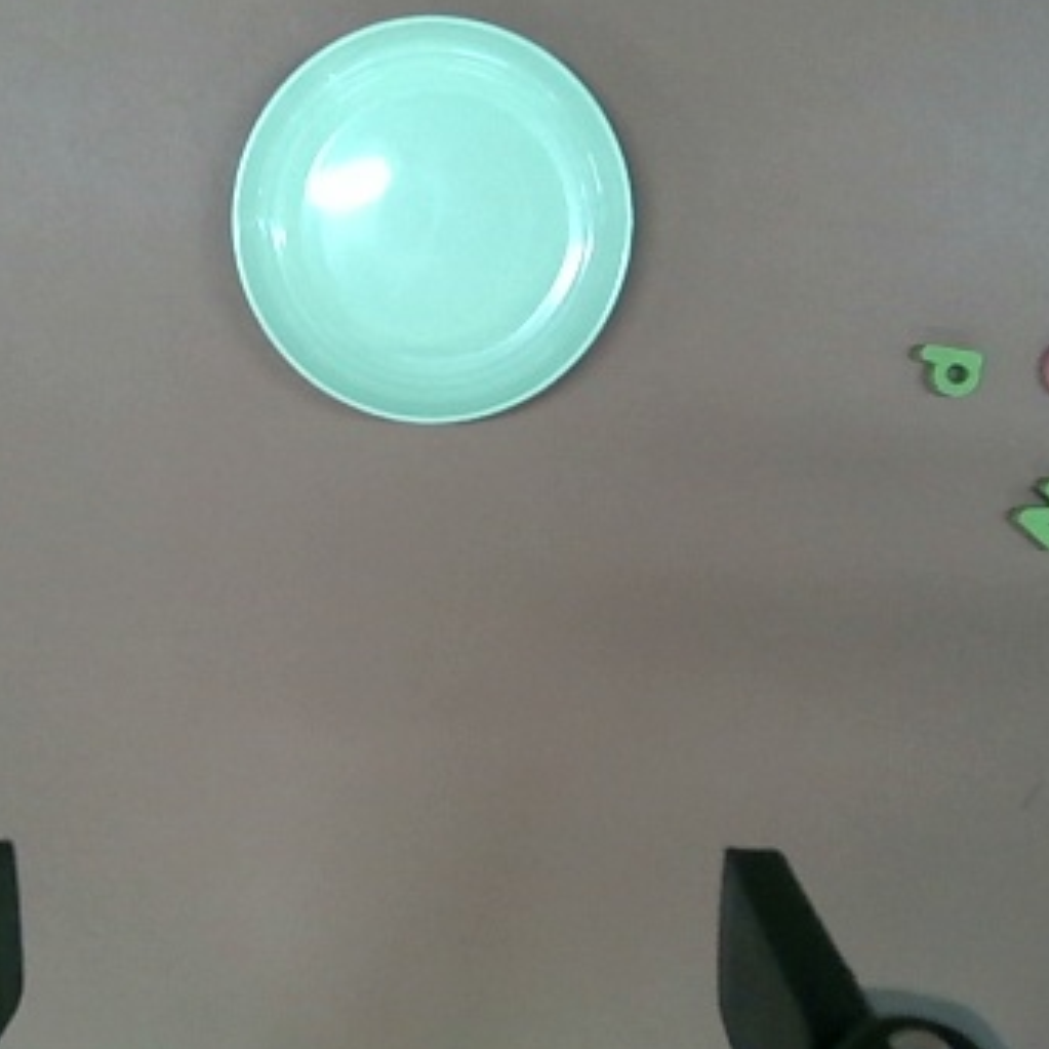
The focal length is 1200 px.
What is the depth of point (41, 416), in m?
0.64
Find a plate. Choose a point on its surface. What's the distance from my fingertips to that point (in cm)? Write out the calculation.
Where the fingertips would meet: at (368, 916), depth: about 16.4 cm
Plate: at (429, 183), depth: about 60.9 cm
Ahead = object depth - fingertip depth = 60.9 - 16.4 = 44.5 cm
Right of the fingertips: about 0.3 cm
Down from the fingertips: about -20.6 cm
Total distance = sqrt(ahead^2 + right^2 + down^2) = sqrt(44.5^2 + 0.3^2 + (-20.6)^2) = 49.0 cm
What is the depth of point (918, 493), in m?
0.64
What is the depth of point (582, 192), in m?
0.60
